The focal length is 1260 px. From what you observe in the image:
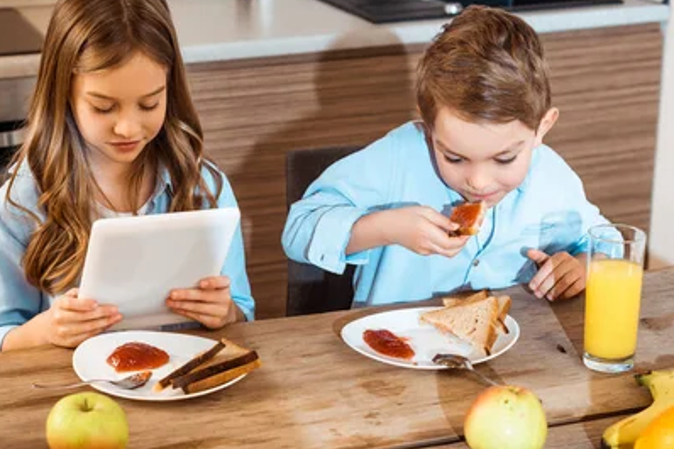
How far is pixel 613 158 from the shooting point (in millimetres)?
3149

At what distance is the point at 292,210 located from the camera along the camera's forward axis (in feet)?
6.63

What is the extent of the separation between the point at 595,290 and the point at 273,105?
1390mm

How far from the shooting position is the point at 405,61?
2.92m

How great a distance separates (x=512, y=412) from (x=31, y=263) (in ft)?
2.64

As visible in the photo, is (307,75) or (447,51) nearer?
(447,51)

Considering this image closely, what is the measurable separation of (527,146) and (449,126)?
0.41 feet

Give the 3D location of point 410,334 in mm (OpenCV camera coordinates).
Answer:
(99, 148, 1701)

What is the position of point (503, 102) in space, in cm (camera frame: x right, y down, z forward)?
(24, -17, 181)

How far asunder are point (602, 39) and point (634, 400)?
1.67m

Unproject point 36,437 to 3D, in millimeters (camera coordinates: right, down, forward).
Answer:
(-341, 242, 1410)

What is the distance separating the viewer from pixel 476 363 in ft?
5.27

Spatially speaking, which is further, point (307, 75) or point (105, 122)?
point (307, 75)

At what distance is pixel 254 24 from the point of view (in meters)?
2.95

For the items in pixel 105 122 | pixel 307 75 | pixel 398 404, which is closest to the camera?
pixel 398 404

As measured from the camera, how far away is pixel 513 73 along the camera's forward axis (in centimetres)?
182

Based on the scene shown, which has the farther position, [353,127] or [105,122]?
[353,127]

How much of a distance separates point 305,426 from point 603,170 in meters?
1.86

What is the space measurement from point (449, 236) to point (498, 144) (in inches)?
5.9

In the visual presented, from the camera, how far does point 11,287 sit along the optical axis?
1.82 meters

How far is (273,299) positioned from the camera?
303cm

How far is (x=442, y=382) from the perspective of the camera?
1.57 meters

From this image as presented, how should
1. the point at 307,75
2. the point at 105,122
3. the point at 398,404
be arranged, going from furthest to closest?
the point at 307,75 → the point at 105,122 → the point at 398,404
